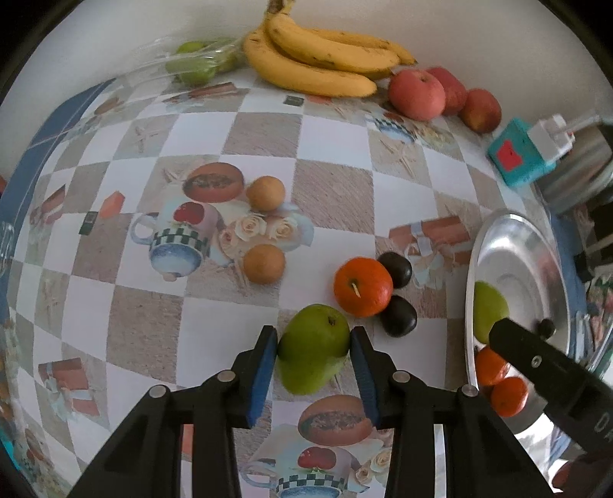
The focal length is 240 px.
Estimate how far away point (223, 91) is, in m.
0.201
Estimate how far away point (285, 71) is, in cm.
18.6
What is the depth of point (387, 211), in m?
0.180
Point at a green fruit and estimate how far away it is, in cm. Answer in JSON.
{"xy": [311, 346], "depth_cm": 10.6}
